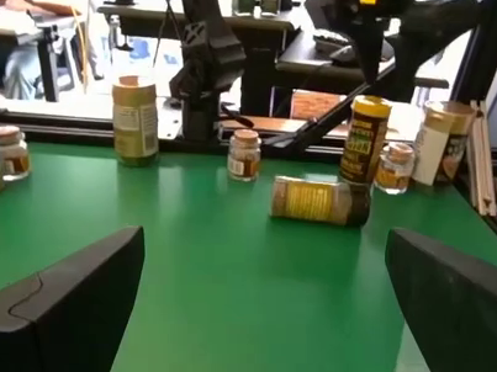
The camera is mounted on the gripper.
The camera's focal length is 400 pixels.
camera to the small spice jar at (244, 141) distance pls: 497 millimetres.
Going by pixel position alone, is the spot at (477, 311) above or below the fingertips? Below.
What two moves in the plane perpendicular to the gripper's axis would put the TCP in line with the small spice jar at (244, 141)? 6 millimetres right and 75 millimetres down.
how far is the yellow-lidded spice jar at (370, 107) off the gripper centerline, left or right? 158 millimetres right.
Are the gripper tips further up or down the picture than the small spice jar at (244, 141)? Down.
